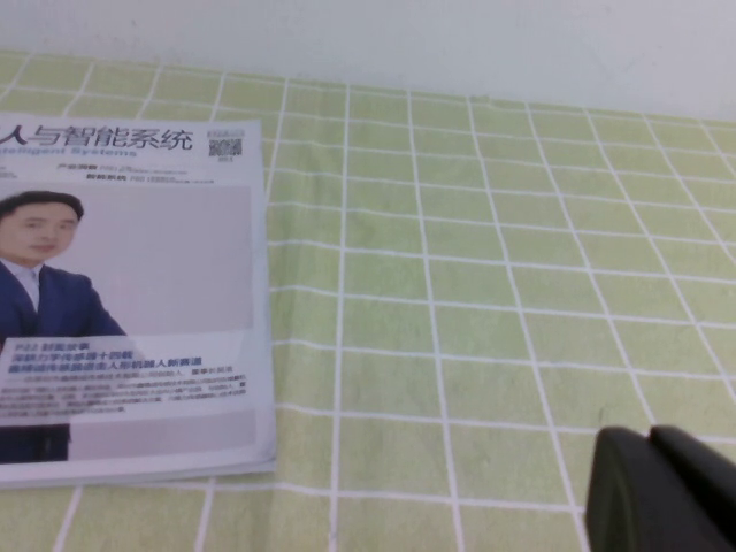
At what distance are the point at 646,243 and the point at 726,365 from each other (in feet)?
0.336

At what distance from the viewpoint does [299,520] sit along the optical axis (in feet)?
0.859

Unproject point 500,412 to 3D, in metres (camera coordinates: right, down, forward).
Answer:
(0.061, 0.054, 0.314)

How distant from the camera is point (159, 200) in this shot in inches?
16.02

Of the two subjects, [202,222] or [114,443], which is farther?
[202,222]

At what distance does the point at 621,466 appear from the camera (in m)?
0.102

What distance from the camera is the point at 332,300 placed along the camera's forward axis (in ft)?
1.173

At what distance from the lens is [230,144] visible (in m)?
0.464

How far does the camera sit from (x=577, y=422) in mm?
315

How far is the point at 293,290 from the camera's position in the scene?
360 mm

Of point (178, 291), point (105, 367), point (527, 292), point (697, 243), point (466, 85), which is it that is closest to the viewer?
point (105, 367)

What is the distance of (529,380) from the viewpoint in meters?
0.331

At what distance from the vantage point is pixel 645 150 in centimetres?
52.6

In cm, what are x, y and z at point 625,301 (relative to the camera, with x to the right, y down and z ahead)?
(14.2, 0.6, 38.5)

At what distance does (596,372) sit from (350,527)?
5.88 inches

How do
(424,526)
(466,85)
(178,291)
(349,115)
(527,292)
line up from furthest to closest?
(466,85)
(349,115)
(527,292)
(178,291)
(424,526)

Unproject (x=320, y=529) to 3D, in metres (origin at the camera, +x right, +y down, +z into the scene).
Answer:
(-0.017, 0.088, 0.260)

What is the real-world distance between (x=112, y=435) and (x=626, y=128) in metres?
0.446

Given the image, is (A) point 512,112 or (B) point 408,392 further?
(A) point 512,112

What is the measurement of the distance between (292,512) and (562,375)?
0.148 meters

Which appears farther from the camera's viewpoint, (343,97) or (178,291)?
(343,97)

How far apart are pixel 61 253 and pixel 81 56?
0.808ft

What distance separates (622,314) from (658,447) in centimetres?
28.7
